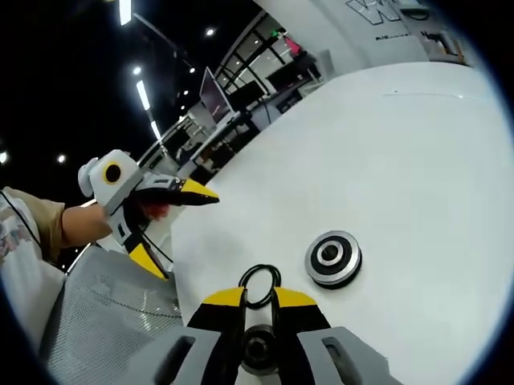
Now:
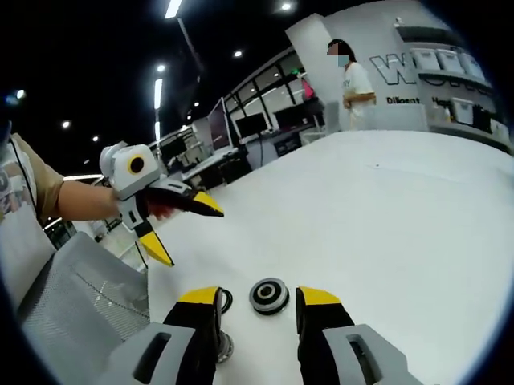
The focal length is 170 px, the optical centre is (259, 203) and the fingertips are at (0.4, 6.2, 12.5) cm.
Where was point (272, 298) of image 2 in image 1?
[341, 263]
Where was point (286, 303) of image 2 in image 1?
[361, 266]
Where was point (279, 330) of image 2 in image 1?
[356, 307]
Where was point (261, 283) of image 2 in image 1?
[320, 241]
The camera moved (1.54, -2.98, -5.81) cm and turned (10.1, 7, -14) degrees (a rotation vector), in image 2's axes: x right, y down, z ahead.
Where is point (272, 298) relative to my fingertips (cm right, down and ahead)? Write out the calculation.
In image 1: (341, 263)
Lens distortion: too large to triangulate
Estimated depth: about 15.5 cm
Right of the camera: about 1.4 cm
Down from the camera: about 9.8 cm
Offset = (right, down, depth) - fingertips = (1.4, 9.8, 15.5) - (0.4, 6.2, 12.5) = (1.0, 3.6, 3.0) cm
Would closing now pinch that exact spot? no
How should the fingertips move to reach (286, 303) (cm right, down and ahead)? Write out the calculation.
In image 1: (361, 266)
Lens distortion: too large to triangulate
Estimated depth: about 15.9 cm
Right of the camera: about 3.0 cm
Down from the camera: about 10.8 cm
Offset = (right, down, depth) - fingertips = (3.0, 10.8, 15.9) - (0.4, 6.2, 12.5) = (2.6, 4.6, 3.4) cm
Would closing now pinch that exact spot? no
